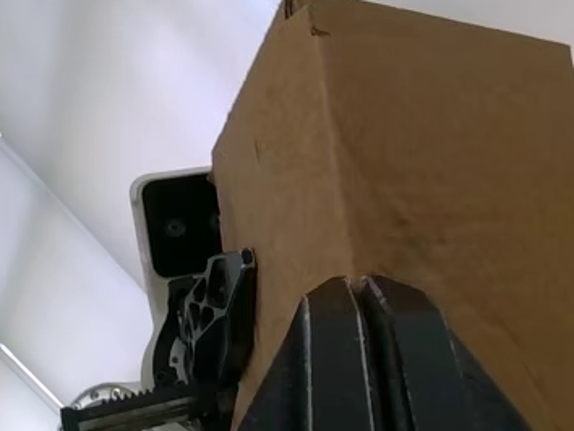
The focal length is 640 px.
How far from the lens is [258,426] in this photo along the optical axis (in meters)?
0.063

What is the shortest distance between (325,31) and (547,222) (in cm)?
5.7

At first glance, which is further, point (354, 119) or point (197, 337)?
point (197, 337)

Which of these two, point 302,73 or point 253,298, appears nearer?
point 302,73

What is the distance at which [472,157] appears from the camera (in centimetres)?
12.0

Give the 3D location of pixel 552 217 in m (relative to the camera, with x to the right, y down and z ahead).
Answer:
(0.053, 0.000, 0.125)

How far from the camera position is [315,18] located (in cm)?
11.6

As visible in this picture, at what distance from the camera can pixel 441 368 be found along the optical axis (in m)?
0.068

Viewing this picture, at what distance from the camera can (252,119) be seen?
0.152m

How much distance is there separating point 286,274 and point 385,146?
0.126 ft

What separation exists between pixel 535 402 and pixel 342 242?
0.046 metres

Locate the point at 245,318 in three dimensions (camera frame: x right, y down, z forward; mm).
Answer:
(-11, 26, 163)

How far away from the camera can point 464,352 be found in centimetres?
7.1

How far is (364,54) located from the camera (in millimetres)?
116

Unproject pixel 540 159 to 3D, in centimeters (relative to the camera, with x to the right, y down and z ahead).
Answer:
(5.2, -1.1, 12.8)

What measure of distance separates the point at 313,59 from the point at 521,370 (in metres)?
0.067

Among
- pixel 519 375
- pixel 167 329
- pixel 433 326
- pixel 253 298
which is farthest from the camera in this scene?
pixel 167 329

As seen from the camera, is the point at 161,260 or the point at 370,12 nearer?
the point at 370,12

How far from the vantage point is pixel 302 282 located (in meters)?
0.128

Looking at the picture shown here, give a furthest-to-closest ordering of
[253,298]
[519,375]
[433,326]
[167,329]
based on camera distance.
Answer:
[167,329], [253,298], [519,375], [433,326]

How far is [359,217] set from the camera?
4.22 inches

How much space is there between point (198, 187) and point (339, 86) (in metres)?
0.155
